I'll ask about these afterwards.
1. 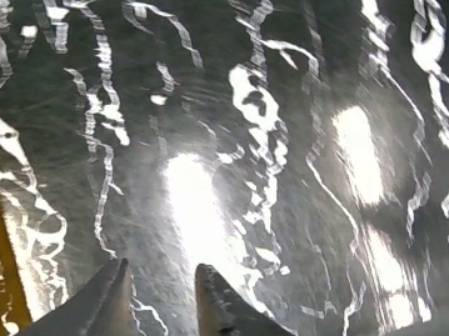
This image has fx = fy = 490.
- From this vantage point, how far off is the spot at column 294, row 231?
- 33.6 cm
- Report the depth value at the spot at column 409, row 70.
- 35.7 cm
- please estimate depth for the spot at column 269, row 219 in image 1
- 33.2 cm
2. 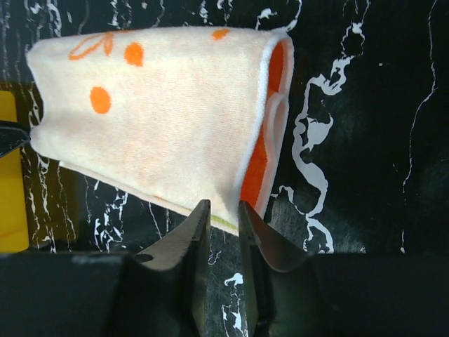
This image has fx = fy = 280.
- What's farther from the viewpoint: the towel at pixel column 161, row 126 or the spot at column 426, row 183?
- the towel at pixel column 161, row 126
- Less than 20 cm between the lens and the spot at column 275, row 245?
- yes
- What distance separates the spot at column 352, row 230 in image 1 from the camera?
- 34.5 cm
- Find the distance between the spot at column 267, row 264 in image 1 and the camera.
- 33.1 cm
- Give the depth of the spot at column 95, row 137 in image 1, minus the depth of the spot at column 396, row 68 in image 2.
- 16.3 cm
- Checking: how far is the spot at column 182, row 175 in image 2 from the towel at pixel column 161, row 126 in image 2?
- 4.0 cm
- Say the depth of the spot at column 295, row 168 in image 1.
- 33.7 cm
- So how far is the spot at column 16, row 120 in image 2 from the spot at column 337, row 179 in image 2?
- 39.2 cm
